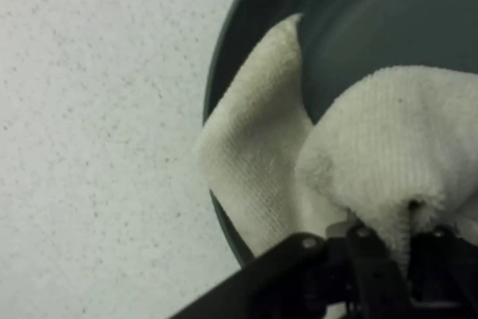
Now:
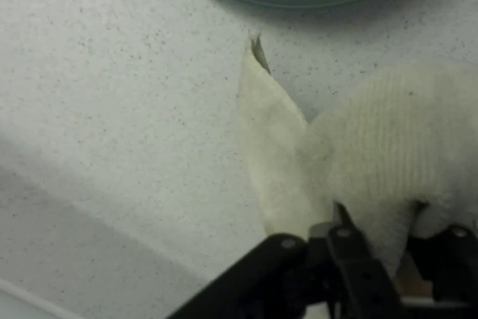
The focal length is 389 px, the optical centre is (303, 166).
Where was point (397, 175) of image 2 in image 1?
moved
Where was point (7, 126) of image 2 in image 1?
out of view
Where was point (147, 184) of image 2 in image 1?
out of view
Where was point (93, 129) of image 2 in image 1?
out of view
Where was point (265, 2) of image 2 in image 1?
out of view
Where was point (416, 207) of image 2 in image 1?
on the gripper
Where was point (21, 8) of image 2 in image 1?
out of view
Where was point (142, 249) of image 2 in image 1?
out of view
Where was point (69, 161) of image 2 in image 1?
out of view
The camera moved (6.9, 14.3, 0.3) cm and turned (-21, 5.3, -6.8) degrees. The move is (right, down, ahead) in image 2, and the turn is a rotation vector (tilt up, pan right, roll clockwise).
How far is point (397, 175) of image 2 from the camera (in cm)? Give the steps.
In image 1: it moved, so can't triangulate
Depth by eye ≈ 13.5 cm
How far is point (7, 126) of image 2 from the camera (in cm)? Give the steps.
In image 1: out of view, so can't triangulate
Depth by eye ≈ 36.1 cm
